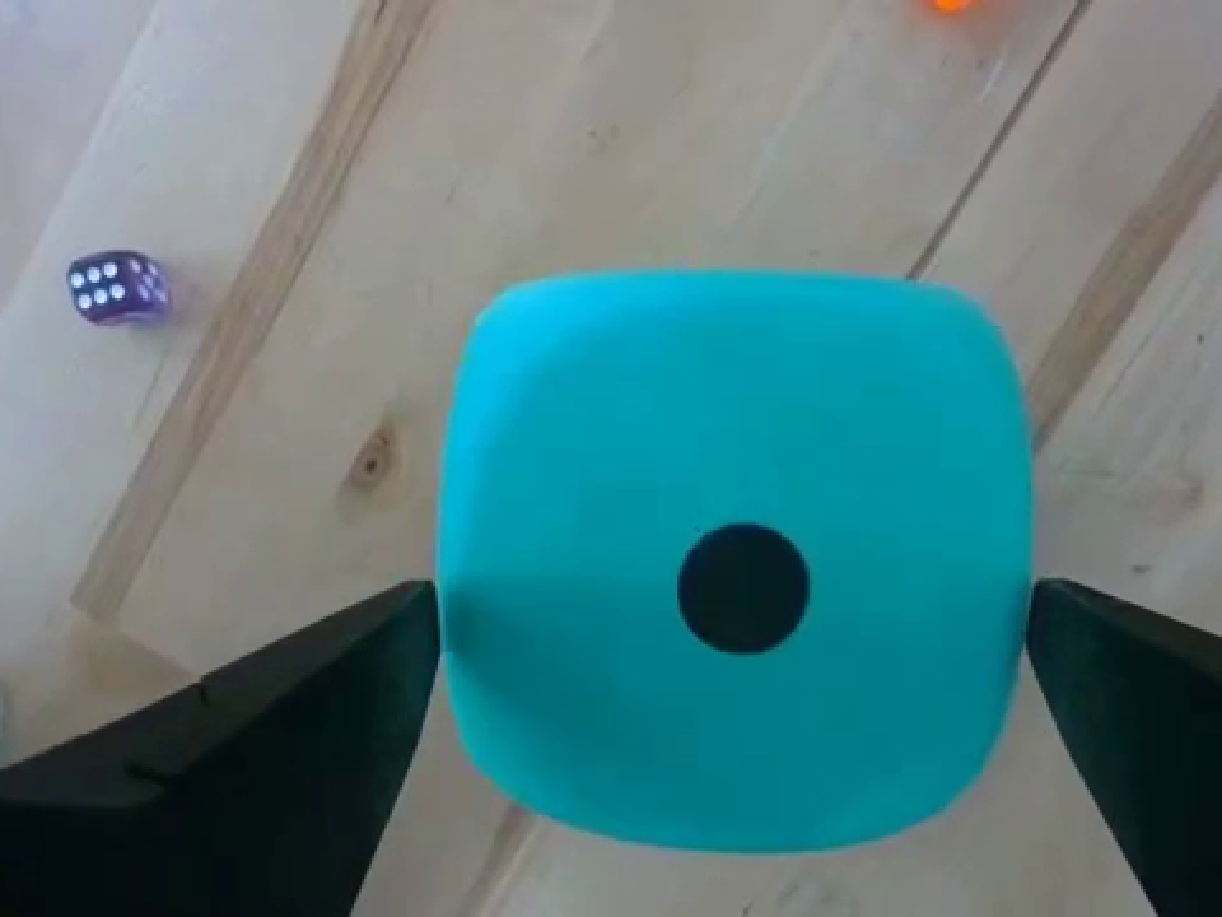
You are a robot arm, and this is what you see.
(1) The teal die seen at <734, 526> or the tiny purple die seen at <115, 278>, which is larger in reality?
Solution: teal die
(2) Could you check if the tiny purple die seen at <115, 278> is to the left or right of the teal die seen at <734, 526> in this image?
Solution: left
(3) Thinking about the tiny purple die seen at <115, 278>, would the teal die seen at <734, 526> need to go farther away from the camera or closer to the camera to end up in the same spot?
Solution: farther
(4) relative to the teal die seen at <734, 526>, is the tiny purple die seen at <115, 278> down or up in the photo
Solution: up
